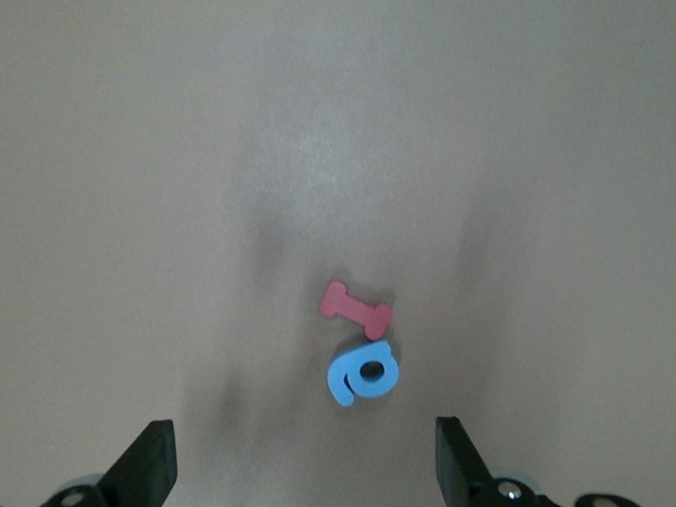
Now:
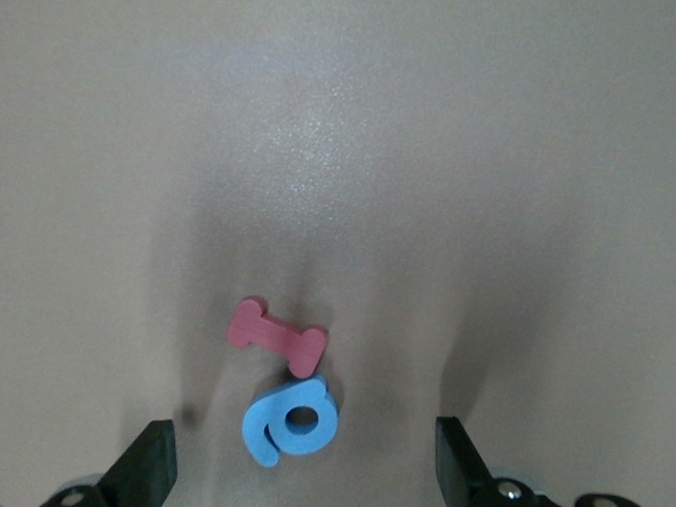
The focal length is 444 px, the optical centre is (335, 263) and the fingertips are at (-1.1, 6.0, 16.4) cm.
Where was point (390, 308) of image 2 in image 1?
[438, 291]
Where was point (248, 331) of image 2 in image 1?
[335, 305]
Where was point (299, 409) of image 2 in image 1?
[370, 363]
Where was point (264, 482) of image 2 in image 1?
[340, 419]
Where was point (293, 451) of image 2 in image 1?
[364, 394]
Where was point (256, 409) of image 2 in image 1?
[338, 362]
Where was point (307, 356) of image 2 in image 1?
[378, 324]
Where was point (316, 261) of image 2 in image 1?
[382, 253]
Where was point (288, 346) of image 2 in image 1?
[364, 316]
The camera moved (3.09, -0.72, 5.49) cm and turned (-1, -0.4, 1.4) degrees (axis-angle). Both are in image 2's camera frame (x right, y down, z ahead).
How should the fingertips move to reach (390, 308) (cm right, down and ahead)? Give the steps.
Same point in image 1: (438, 291)
Lens distortion: small
With the camera's turn undone = (438, 291) rotated by (1, 0.4, -1.4) degrees = (442, 281)
Parallax in x = 442 - 390 = 52 px
Pixels from centre = 442 - 335 = 107 px
Depth = (focal length * move right - pixels from centre * move ahead) / parallax = (444 * 3.09 - 107 * 5.49) / 52 = (1371.96 - 587.43) / 52 = 784.53 / 52 = 15.1 cm
Right of the camera = (x - centre x) * depth / focal length = (390 - 335) * 15.1 / 444 = 1.9 cm
Down from the camera = (y - centre y) * depth / focal length = (308 - 263) * 15.1 / 444 = 1.5 cm
From the fingertips = (right, down, depth) - fingertips = (1.9, 1.5, 15.1) - (-1.1, 6.0, 16.4) = (3.0, -4.5, -1.3) cm
Between the fingers? no
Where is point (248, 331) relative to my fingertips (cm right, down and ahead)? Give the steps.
Same point in image 1: (335, 305)
Lens distortion: small
With the camera's turn undone = (335, 305) rotated by (1, 0.4, -1.4) degrees = (339, 297)
Parallax in x = 339 - 248 = 91 px
Pixels from centre = 339 - 335 = 4 px
Depth = (focal length * move right - pixels from centre * move ahead) / parallax = (444 * 3.09 - 4 * 5.49) / 91 = (1371.96 - 21.96) / 91 = 1350 / 91 = 14.8 cm
Right of the camera = (x - centre x) * depth / focal length = (248 - 335) * 14.8 / 444 = -2.9 cm
Down from the camera = (y - centre y) * depth / focal length = (331 - 263) * 14.8 / 444 = 2.3 cm
From the fingertips = (right, down, depth) - fingertips = (-2.9, 2.3, 14.8) - (-1.1, 6.0, 16.4) = (-1.8, -3.7, -1.6) cm
Between the fingers? no
